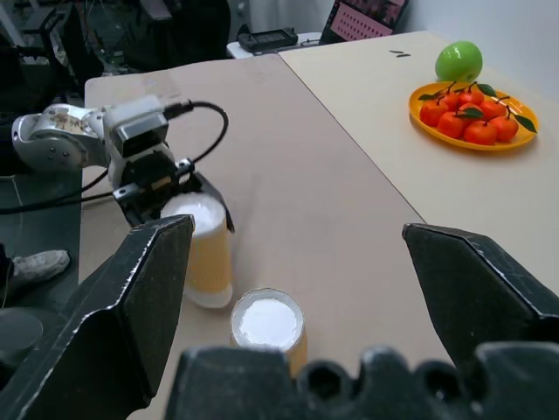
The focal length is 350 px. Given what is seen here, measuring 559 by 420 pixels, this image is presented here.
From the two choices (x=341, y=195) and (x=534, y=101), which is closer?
(x=341, y=195)

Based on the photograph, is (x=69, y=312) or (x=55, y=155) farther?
(x=55, y=155)

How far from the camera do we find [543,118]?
1.885 feet

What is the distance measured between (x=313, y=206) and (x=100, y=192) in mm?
271

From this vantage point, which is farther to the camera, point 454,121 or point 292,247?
point 454,121

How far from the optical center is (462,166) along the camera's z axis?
1.592 feet

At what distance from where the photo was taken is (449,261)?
80 mm

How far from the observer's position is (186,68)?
0.700 meters

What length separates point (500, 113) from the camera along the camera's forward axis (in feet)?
1.716

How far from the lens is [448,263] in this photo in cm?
8.0

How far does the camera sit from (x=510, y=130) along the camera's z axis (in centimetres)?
49.5

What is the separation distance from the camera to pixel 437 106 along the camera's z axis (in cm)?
53.1

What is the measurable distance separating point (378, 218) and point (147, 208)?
26.3 centimetres

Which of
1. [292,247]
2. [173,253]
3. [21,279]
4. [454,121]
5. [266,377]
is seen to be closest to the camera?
[266,377]

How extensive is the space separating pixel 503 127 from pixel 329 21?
2.920ft

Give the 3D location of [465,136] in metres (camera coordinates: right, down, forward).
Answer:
(0.277, -0.106, 0.500)

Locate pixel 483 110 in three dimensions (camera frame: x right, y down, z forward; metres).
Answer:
(0.322, -0.152, 0.533)

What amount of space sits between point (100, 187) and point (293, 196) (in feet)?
0.814

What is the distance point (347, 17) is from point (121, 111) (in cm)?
103.6

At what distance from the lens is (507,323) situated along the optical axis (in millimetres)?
62

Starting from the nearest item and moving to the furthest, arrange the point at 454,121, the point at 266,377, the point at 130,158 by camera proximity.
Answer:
the point at 266,377 < the point at 130,158 < the point at 454,121

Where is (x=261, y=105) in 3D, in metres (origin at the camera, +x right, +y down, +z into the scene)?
(-0.024, -0.181, 0.604)

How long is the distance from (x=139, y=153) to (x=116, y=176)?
3.2 centimetres
